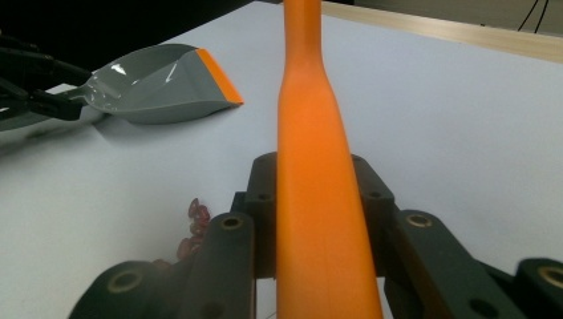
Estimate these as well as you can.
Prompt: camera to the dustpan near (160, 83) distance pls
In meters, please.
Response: About 0.368 m from the camera.

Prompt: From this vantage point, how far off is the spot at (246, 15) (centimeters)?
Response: Somewhere near 50.7 cm.

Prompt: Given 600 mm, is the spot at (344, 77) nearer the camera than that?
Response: yes

